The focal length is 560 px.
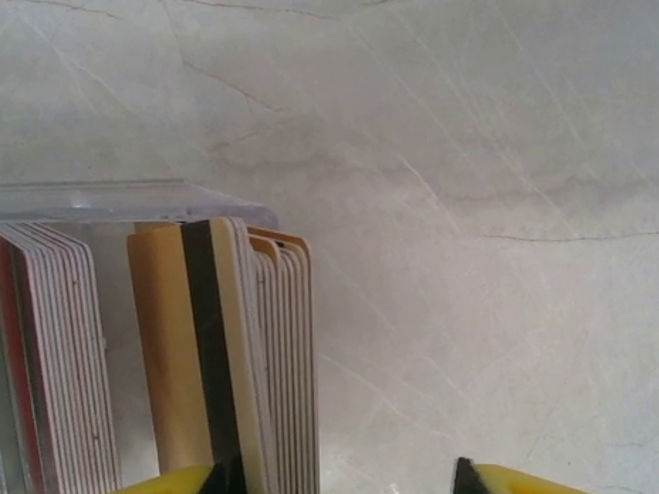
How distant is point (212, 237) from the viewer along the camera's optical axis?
0.085m

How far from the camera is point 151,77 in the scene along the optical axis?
149mm

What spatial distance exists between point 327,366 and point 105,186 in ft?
0.265

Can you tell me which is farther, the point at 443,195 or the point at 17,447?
the point at 443,195

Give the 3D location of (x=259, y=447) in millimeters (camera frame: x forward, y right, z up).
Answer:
(82, -11, -30)

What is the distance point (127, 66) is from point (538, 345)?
0.144 m

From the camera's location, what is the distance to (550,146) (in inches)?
6.40

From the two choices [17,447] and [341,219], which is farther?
[341,219]

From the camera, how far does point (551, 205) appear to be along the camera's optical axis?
0.165m

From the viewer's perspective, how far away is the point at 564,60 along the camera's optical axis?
15.9 centimetres

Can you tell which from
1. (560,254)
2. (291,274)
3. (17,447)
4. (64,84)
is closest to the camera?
(291,274)

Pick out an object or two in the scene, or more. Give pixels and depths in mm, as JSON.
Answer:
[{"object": "tabletop", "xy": [523, 155], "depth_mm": 162}, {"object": "credit cards", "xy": [274, 410], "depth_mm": 84}]

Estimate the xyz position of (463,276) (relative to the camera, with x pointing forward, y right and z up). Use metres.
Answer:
(0.166, 0.040, -0.009)

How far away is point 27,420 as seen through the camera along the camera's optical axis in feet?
0.365

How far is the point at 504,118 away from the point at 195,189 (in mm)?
89

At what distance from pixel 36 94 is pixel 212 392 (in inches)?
3.99

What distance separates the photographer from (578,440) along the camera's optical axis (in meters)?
0.180

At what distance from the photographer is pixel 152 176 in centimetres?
15.3
